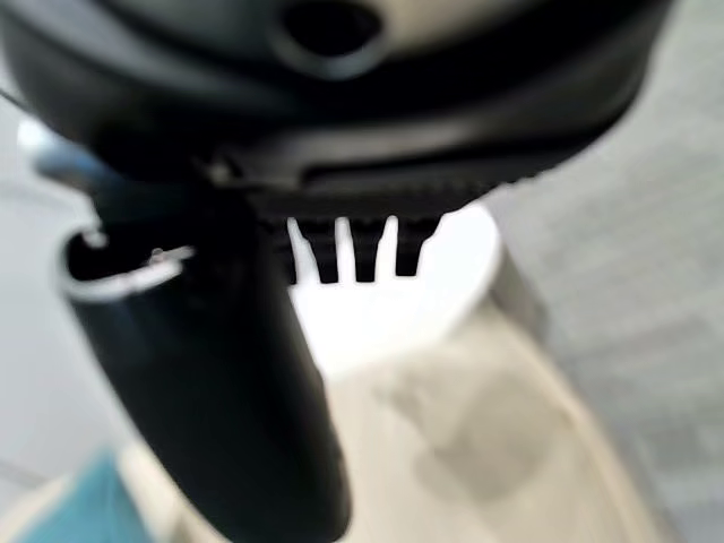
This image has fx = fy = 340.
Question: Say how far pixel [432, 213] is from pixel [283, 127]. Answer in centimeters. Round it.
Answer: A string stretched from pixel [432, 213] to pixel [283, 127] would measure 4 cm.

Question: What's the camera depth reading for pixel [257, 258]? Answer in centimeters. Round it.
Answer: Pixel [257, 258] lies at roughly 7 cm from the camera.

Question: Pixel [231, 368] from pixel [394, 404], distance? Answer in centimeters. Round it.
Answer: The segment joining pixel [231, 368] and pixel [394, 404] has a length of 18 cm.

